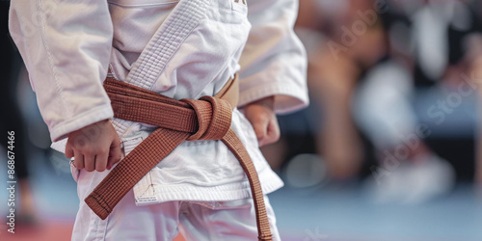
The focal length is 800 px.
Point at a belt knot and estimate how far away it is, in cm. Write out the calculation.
Location: (210, 118)
Edge pixels: (209, 96), (212, 139)
Span in pixels = sqrt((212 - 209)**2 + (139 - 96)**2) = 43 px
True span ~ 5.8 cm
Depth = focal length * true span / span in pixels = 800 * 5.8 / 43 = 107.9 cm
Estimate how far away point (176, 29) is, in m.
1.061
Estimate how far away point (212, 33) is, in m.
1.084
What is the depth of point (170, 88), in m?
1.070
